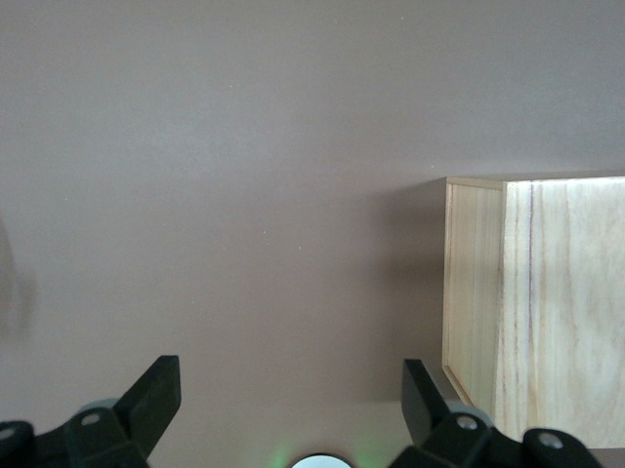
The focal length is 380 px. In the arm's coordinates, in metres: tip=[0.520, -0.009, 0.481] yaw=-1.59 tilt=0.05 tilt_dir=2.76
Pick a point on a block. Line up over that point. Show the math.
Block: at (534, 311)
Spot straight below the gripper: (315, 234)
Gap right in the image ~ 0.264 m
Gap up in the image ~ -0.071 m
Image right, in the arm's axes = (cos(yaw), sin(yaw)) = (cos(-1.59), sin(-1.59)) = (-0.019, -1.000)
Image up, in the arm's axes = (-sin(yaw), cos(yaw)) = (1.000, -0.019)
Move = gap right * image right + gap up * image up = 0.264 * (-0.019, -1.000) + (-0.071) * (1.000, -0.019) = (-0.076, -0.263) m
Target = tip + move = (0.520, -0.009) + (-0.076, -0.263) = (0.444, -0.272) m
Distance to move = sqrt((-0.076)**2 + (-0.263)**2) = 0.274 m
Already lined up (within 0.02 m)? 0.274 >= 0.02, so no
